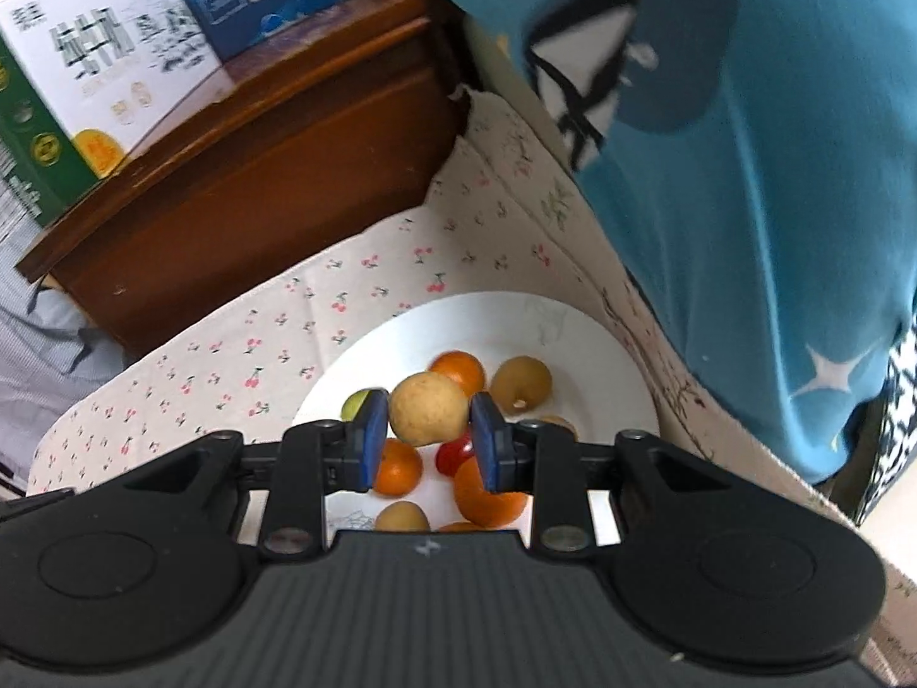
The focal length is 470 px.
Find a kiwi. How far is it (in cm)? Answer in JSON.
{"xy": [521, 384], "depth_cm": 21.4}
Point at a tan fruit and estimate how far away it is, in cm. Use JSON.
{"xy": [427, 401], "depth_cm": 13.8}
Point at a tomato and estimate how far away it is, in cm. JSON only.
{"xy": [444, 458], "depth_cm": 21.3}
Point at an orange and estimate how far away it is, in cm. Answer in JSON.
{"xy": [487, 509], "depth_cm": 17.8}
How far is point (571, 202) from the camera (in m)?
0.211
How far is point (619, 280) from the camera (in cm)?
18.0
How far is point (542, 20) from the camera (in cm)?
13.7
